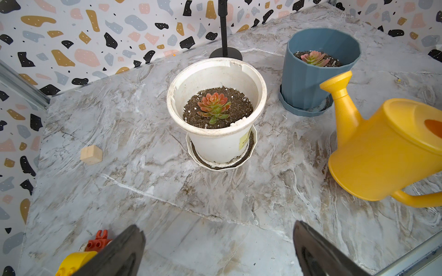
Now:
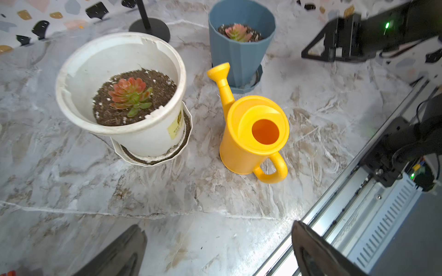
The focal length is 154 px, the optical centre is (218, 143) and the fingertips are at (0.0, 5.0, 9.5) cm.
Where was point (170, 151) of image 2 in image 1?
[232, 161]
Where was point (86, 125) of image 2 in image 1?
[185, 125]
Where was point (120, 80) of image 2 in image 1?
[206, 94]
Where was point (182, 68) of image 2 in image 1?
[264, 87]
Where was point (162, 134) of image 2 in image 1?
[234, 143]
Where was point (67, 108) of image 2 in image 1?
[173, 111]
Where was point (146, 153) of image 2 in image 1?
[213, 158]
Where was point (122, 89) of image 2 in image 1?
[209, 101]
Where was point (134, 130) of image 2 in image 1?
[220, 134]
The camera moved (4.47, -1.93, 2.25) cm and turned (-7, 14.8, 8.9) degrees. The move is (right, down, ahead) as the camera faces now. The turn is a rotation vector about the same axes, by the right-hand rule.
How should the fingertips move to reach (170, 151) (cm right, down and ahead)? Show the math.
In image 1: (232, 161)
Lens distortion: small
Corrected for the turn = (232, 161) rotated by (7, -14.8, -8.9) degrees = (193, 143)
Parallax in x = 193 - 170 = 23 px
Pixels from centre = 193 - 218 = -25 px
Depth = (focal length × move right - pixels from centre × move ahead) / parallax = (154 × 4.47 - (-25) × 2.25) / 23 = (688.38 - (-56.25)) / 23 = 744.63 / 23 = 32.4 cm
Right of the camera ≈ -10.1 cm
Down from the camera ≈ 1.5 cm
Offset = (right, down, depth) - fingertips = (-10.1, 1.5, 32.4) - (0.0, 5.0, 9.5) = (-10.1, -3.5, 22.9) cm
Between the fingers? no
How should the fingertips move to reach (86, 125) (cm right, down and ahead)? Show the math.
In image 1: (185, 125)
Lens distortion: small
Corrected for the turn = (185, 125) rotated by (7, -14.8, -8.9) degrees = (134, 112)
Parallax in x = 134 - 86 = 48 px
Pixels from centre = 134 - 218 = -84 px
Depth = (focal length × move right - pixels from centre × move ahead) / parallax = (154 × 4.47 - (-84) × 2.25) / 48 = (688.38 - (-189)) / 48 = 877.38 / 48 = 18.3 cm
Right of the camera = (x - centre x) × depth / focal length = (86 - 218) × 18.3 / 154 = -15.7 cm
Down from the camera = (y - centre y) × depth / focal length = (125 - 143) × 18.3 / 154 = -2.1 cm
Offset = (right, down, depth) - fingertips = (-15.7, -2.1, 18.3) - (0.0, 5.0, 9.5) = (-15.7, -7.1, 8.8) cm
Between the fingers? no
